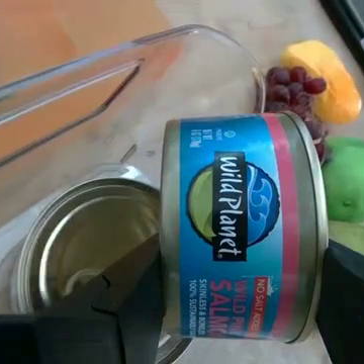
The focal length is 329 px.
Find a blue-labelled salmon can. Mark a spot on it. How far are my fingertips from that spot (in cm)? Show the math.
Where the fingertips would meet: pixel (232, 242), depth: about 11.0 cm
Blue-labelled salmon can: pixel (239, 222), depth: about 8.2 cm
Ahead = object depth - fingertip depth = 8.2 - 11.0 = -2.8 cm
Right of the fingertips: about 0.0 cm
Down from the fingertips: about -1.0 cm
Total distance = sqrt(ahead^2 + right^2 + down^2) = sqrt((-2.8)^2 + 0.0^2 + (-1.0)^2) = 3.0 cm
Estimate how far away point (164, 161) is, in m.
0.090
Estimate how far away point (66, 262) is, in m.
0.119
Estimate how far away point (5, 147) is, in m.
0.161
